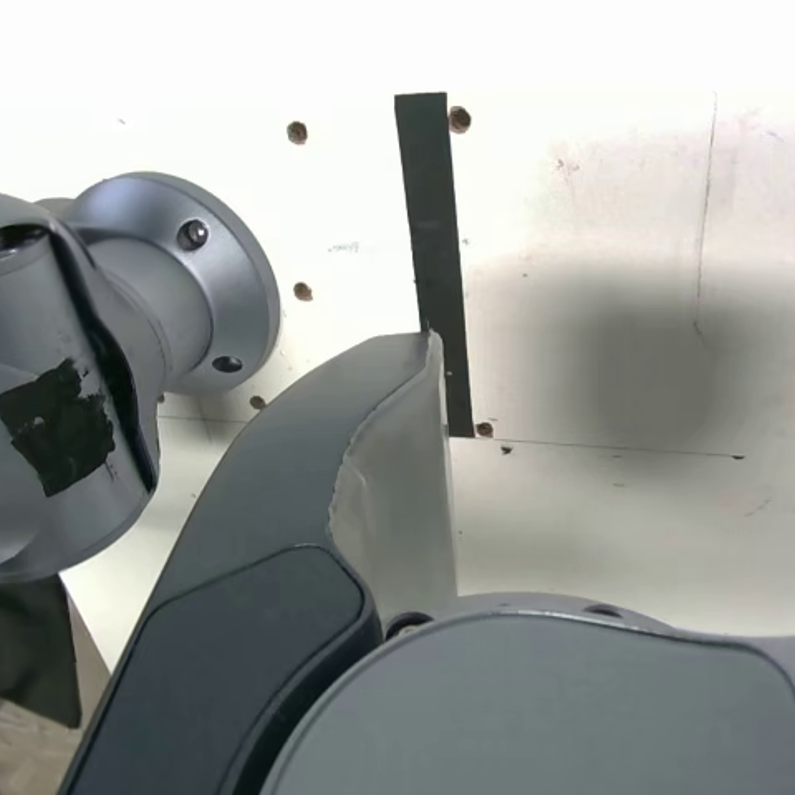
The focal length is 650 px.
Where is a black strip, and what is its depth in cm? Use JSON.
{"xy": [423, 123], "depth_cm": 23.8}
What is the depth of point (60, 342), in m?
0.199
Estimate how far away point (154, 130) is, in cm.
26.3
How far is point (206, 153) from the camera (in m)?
0.263
